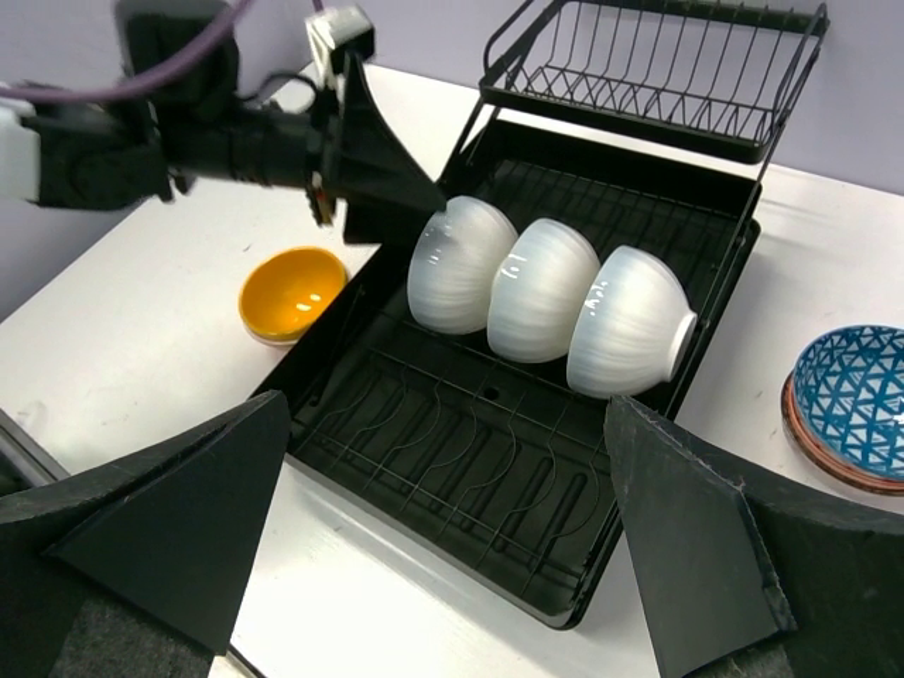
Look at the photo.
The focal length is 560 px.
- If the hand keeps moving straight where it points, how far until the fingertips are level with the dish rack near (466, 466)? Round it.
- About 13 cm.
